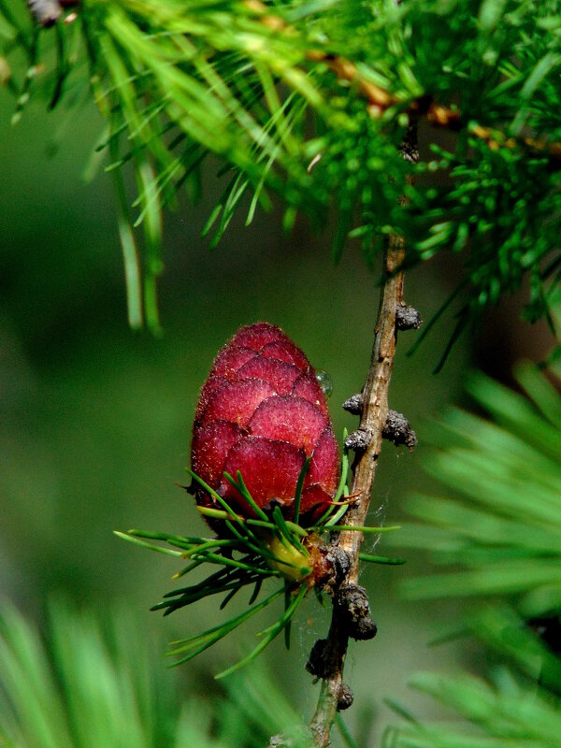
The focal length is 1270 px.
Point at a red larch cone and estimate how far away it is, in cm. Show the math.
Position in the image: (264, 425)
Opposite edges: (245, 328), (286, 517)
Span in the image = sqrt((286 - 245)^2 + (517 - 328)^2) = 193 px
True span: about 1.9 cm
Depth = focal length * true span / span in the image = 1270 * 1.9 / 193 = 12.5 cm
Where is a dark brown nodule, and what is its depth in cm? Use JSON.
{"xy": [355, 611], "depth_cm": 12.4}
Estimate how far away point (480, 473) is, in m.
0.094
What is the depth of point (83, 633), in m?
0.130
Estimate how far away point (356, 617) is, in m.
0.124
